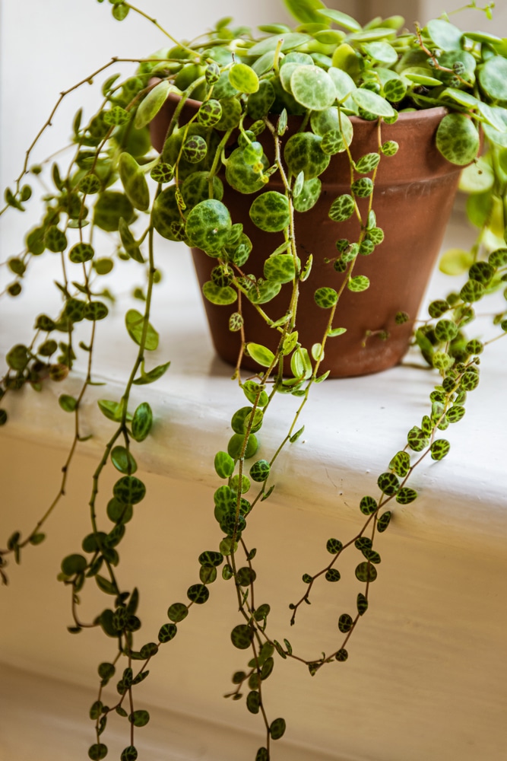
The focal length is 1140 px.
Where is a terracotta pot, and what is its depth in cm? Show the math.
Position in the image: (318, 236)
Endpoints: (247, 366), (445, 110)
Apparent span = √((445 − 247)² + (366 − 110)²) = 324 px
True span ≈ 13.5 cm
Depth = focal length × true span / apparent span = 1140 × 13.5 / 324 = 47.5 cm
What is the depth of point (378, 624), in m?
0.470
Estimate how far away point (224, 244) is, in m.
0.410
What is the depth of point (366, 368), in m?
0.511
